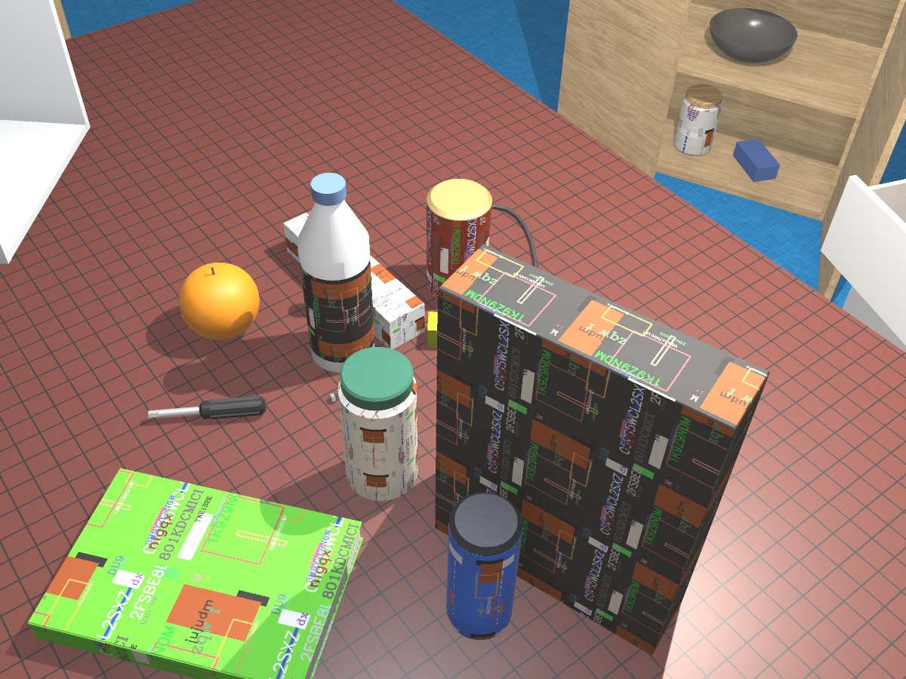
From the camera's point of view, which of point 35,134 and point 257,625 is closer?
point 257,625

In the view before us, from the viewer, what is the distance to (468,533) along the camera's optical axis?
680mm

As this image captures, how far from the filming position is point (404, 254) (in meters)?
1.09

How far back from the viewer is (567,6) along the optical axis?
2781 mm

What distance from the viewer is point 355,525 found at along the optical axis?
809 mm

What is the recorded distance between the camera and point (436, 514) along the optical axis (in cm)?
82.1

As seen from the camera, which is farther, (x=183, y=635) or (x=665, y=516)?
(x=183, y=635)

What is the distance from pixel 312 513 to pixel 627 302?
0.42 meters

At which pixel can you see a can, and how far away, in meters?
(482,564), 0.681 meters

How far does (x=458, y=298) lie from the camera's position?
62.7 centimetres

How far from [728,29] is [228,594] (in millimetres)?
1777

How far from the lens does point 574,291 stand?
2.075ft

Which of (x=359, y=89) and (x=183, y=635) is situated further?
(x=359, y=89)

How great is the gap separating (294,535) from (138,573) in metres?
0.13

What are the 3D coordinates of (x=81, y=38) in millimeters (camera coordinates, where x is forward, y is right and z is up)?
(1405, -541, 440)

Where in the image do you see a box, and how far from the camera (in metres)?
(587, 436), 0.637 metres

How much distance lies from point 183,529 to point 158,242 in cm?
41.1

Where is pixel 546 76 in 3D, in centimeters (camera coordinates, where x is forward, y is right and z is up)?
(251.3, 24.3, 68.6)

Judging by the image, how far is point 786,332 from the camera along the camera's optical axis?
101.4cm
